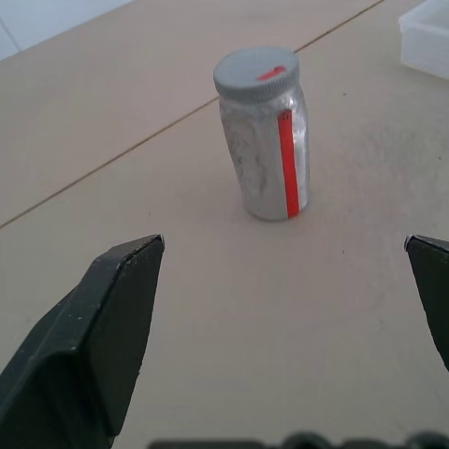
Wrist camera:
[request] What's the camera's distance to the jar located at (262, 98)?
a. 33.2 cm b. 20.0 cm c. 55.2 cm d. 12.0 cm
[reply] b. 20.0 cm
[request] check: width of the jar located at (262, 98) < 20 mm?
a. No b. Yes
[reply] a. No
